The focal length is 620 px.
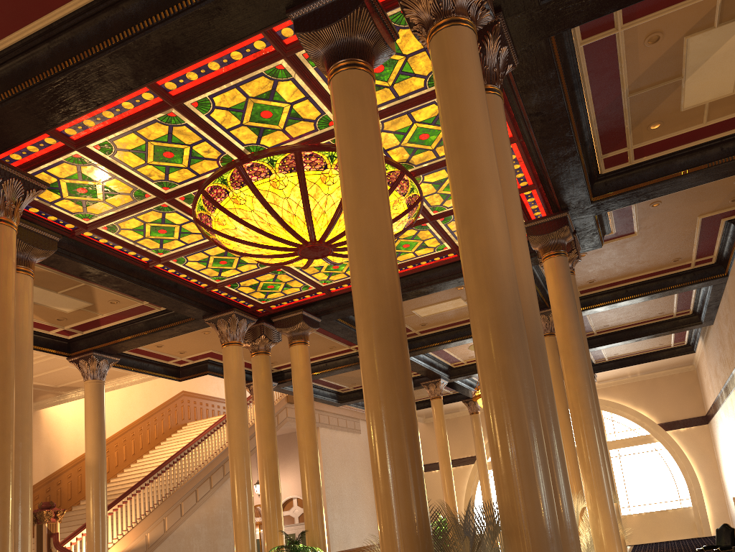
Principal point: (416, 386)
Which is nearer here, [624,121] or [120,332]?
[624,121]

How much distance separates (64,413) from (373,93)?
15593 millimetres

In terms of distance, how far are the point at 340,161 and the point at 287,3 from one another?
1.31 m

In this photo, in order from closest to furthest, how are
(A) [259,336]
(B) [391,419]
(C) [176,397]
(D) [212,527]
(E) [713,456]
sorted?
(B) [391,419]
(A) [259,336]
(D) [212,527]
(C) [176,397]
(E) [713,456]

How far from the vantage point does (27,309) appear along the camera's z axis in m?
7.07

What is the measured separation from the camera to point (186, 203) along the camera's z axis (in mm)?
7711

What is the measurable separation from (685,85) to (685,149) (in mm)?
1397

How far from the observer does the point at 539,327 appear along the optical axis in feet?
15.7

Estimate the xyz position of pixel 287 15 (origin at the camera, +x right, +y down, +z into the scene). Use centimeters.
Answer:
(-103, -284, 477)

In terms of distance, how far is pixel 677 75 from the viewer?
665 cm

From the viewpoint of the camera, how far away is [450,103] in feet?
14.1

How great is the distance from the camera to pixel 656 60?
251 inches

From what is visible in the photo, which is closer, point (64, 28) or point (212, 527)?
point (64, 28)

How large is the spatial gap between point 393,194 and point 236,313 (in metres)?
4.16

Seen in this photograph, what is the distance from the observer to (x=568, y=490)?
454cm

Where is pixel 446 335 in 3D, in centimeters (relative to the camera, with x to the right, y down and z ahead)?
(69, -121, 1456)

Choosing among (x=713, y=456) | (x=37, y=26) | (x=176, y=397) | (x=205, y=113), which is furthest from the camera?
(x=713, y=456)

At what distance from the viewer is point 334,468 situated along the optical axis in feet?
74.4

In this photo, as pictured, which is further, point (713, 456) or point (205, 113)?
point (713, 456)

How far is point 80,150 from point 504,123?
14.3 ft

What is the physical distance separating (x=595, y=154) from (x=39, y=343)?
9870mm

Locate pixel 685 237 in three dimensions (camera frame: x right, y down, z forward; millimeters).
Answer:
(4747, -2658, 11089)

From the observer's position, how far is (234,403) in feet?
34.3
